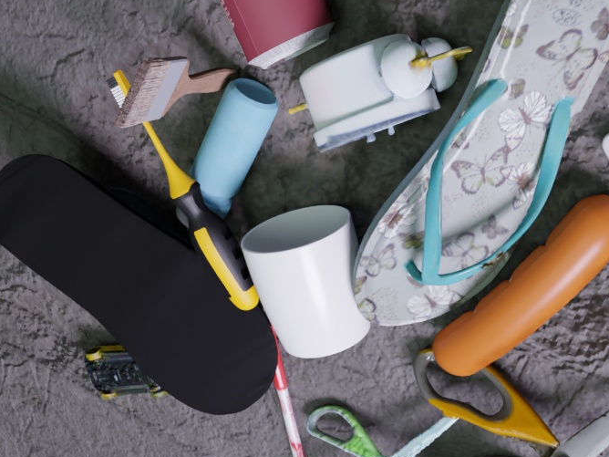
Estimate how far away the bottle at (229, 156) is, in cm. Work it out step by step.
Edges: (262, 83), (204, 204)
Physical size parallel to the image plane ≈ 10.0 cm
Apparent size = √((262 − 204)² + (204 − 83)²) = 134 px
Focal length ≈ 840 px
Distance from the camera = focal length × physical size / apparent size = 840 × 10.0 / 134 = 62.7 cm
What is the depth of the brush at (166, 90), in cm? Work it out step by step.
Edges: (116, 120), (236, 73)
Physical size parallel to the image plane ≈ 8.6 cm
Apparent size = √((236 − 116)² + (120 − 73)²) = 129 px
Distance from the camera = focal length × physical size / apparent size = 840 × 8.6 / 129 = 56.0 cm
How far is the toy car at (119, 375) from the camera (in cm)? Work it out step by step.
Edges: (106, 345), (154, 397)
Physical size parallel to the image plane ≈ 6.4 cm
Apparent size = √((154 − 106)² + (397 − 345)²) = 71 px
Distance from the camera = focal length × physical size / apparent size = 840 × 6.4 / 71 = 75.7 cm
